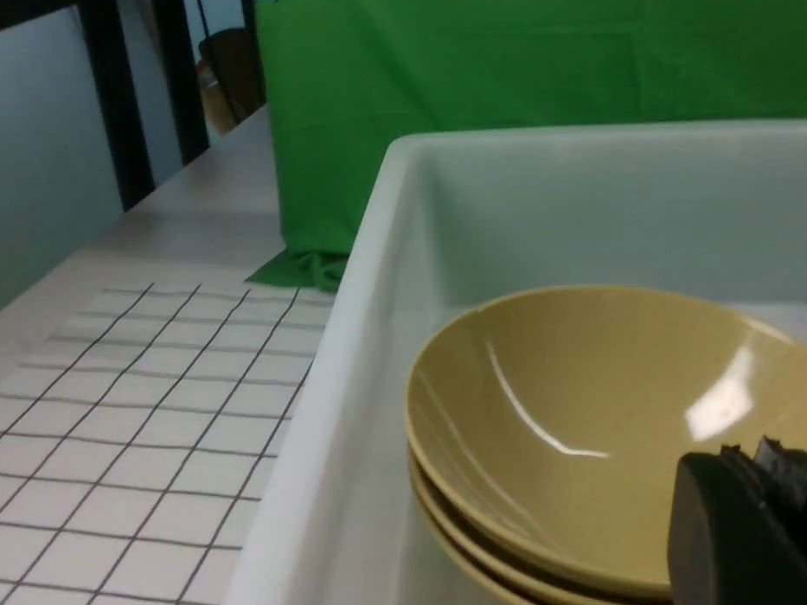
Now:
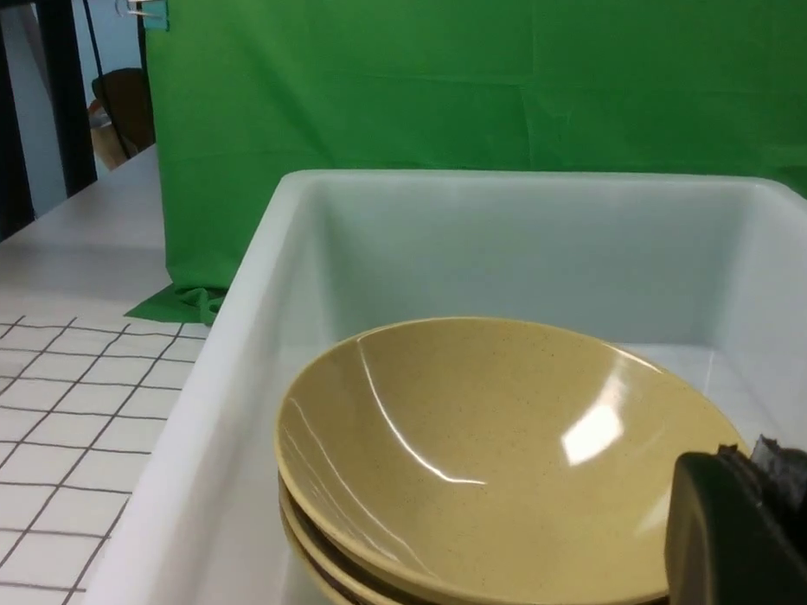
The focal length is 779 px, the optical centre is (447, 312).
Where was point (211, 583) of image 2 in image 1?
[347, 556]
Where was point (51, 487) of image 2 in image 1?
[186, 450]
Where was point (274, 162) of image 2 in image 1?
[382, 126]
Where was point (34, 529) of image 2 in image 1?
[172, 489]
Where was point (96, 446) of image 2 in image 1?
[225, 410]
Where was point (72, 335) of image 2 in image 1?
[198, 302]
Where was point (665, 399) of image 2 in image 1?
[798, 371]
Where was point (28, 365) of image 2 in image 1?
[160, 332]
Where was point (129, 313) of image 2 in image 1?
[249, 278]
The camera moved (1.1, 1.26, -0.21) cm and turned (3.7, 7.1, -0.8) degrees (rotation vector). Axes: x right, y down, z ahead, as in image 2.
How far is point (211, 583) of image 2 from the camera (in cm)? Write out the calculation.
Same point in image 1: (347, 556)
Lens distortion: small
Corrected for the turn = (347, 556) rotated by (-3.7, -7.1, 0.8) degrees = (239, 617)
Disparity in y = 617 − 583 = 34 px
Pixels from centre = 617 − 312 = 305 px
Depth = (focal length × move down − pixels from centre × move ahead) ÷ disparity = (779 × 1.26 − 305 × (-0.21)) ÷ 34 = (981.54 − (-64.05)) ÷ 34 = 1045.59 ÷ 34 = 30.8 cm
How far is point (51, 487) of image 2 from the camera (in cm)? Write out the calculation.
Same point in image 1: (186, 450)
Lens distortion: small
Corrected for the turn = (186, 450) rotated by (-3.7, -7.1, 0.8) degrees = (66, 507)
Disparity in y = 507 − 487 = 20 px
Pixels from centre = 507 − 312 = 195 px
Depth = (focal length × move down − pixels from centre × move ahead) ÷ disparity = (779 × 1.26 − 195 × (-0.21)) ÷ 20 = (981.54 − (-40.95)) ÷ 20 = 1022.49 ÷ 20 = 51.1 cm
